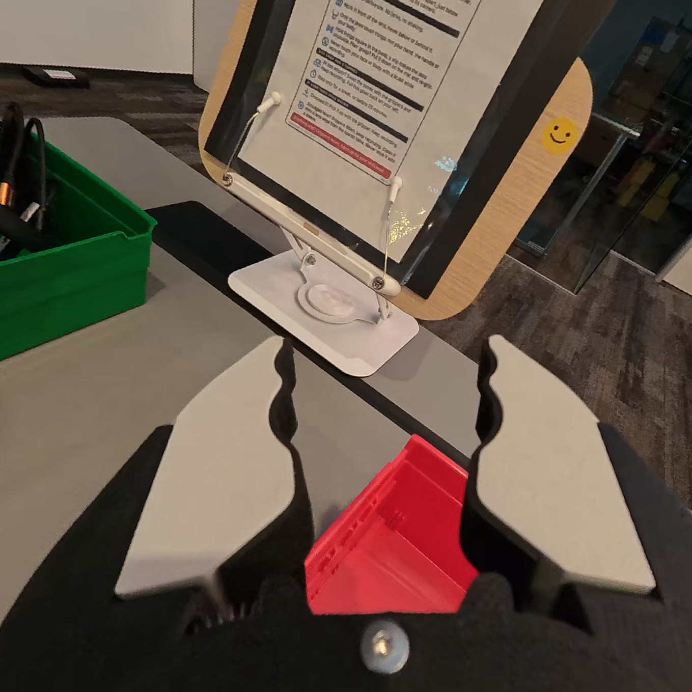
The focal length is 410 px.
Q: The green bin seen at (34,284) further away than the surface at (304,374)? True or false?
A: False.
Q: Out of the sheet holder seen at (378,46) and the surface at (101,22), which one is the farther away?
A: The surface at (101,22) is more distant.
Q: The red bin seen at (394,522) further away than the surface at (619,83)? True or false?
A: False.
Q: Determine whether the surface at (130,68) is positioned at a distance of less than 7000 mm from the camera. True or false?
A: True.
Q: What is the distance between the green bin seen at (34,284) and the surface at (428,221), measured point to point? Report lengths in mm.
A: About 323 mm, straight-line.
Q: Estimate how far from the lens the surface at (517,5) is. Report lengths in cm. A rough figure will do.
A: Its depth is about 30 cm.
